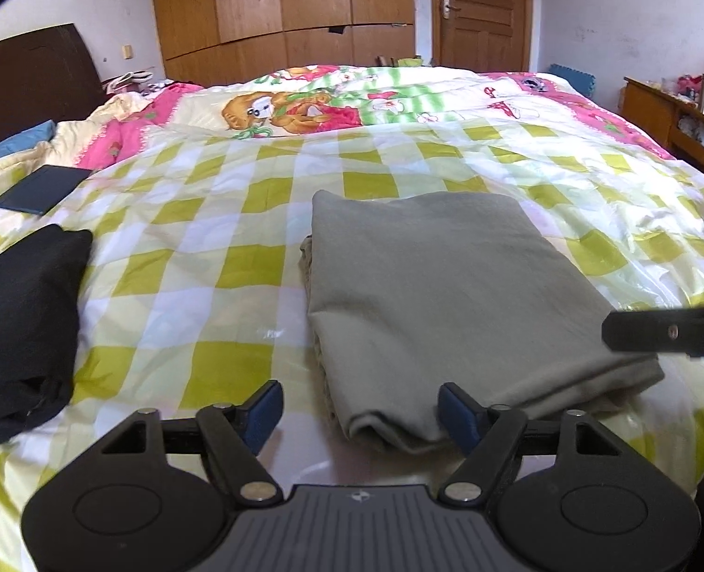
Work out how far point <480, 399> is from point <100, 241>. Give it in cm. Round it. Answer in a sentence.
The distance of point <480, 399> from point <100, 241> is about 41 cm.
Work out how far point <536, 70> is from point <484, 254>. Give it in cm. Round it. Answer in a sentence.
The distance of point <536, 70> from point <484, 254> is about 332 cm.
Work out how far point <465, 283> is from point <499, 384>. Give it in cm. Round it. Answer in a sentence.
The distance of point <465, 283> from point <499, 384> is about 9 cm.
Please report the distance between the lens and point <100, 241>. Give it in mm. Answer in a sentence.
The camera sees point <100, 241> at a depth of 325 mm.
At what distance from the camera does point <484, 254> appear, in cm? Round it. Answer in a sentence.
In this image, the depth of point <484, 254> is roughly 24 cm.
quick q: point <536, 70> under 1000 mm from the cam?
no
